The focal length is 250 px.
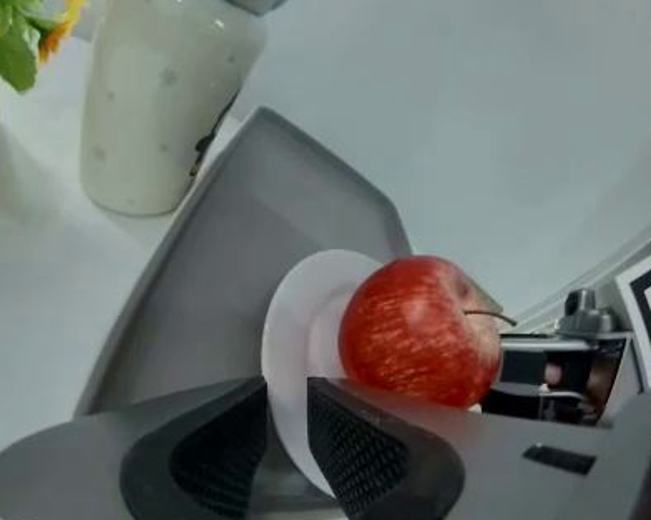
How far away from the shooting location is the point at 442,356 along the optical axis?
112mm

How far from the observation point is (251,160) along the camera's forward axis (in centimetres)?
22.0

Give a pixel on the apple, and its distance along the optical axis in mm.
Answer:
(417, 333), 114 mm

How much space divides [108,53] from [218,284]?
0.414 ft

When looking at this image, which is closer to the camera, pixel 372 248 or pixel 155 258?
pixel 155 258

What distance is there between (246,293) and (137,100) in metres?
0.116

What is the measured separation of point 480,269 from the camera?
0.835 meters

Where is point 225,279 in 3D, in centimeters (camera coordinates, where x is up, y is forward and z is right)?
(-1.2, 13.6, -5.8)

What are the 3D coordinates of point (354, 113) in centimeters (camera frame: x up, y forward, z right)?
(26.0, 41.5, 5.8)

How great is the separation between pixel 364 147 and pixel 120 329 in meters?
0.489

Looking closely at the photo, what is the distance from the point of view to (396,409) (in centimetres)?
7.4

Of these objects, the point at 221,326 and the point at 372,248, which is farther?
the point at 372,248

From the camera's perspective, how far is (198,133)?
4.32 inches

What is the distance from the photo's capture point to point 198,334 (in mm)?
110

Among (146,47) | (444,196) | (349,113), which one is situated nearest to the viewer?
(146,47)

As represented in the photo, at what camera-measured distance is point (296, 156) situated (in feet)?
0.945

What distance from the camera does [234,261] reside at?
14.9 cm

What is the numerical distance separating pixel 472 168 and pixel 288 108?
0.419 metres
